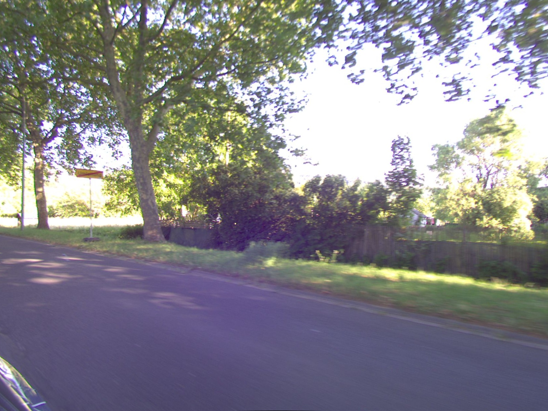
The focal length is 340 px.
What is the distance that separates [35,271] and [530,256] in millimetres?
13992

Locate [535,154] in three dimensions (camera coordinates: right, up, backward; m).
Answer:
(27.39, 5.20, -35.12)

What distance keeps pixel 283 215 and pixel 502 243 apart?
8655 mm

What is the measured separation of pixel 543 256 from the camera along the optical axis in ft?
33.4

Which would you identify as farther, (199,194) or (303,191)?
(199,194)

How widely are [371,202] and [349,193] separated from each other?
1.09 meters

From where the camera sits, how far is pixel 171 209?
73.7 ft

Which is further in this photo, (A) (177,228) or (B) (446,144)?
(B) (446,144)

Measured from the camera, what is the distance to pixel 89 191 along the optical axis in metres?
79.0

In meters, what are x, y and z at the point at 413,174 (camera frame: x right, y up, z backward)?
(5.70, 1.21, -13.78)

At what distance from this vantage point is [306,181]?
53.7ft

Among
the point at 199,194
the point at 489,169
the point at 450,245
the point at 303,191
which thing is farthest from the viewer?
the point at 489,169

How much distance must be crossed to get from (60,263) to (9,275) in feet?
5.33

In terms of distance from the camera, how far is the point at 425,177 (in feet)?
47.3

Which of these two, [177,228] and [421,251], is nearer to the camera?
[421,251]

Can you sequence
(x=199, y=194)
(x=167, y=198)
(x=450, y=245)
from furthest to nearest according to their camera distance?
(x=167, y=198)
(x=199, y=194)
(x=450, y=245)

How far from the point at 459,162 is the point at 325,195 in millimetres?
29168

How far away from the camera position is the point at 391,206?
1365 centimetres

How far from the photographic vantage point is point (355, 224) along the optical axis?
15504 mm

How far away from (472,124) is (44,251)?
136ft

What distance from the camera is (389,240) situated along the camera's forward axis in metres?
13.8

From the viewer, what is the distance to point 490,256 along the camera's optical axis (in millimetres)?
11332

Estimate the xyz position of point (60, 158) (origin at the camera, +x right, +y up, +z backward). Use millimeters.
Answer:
(-16185, 3458, -26252)
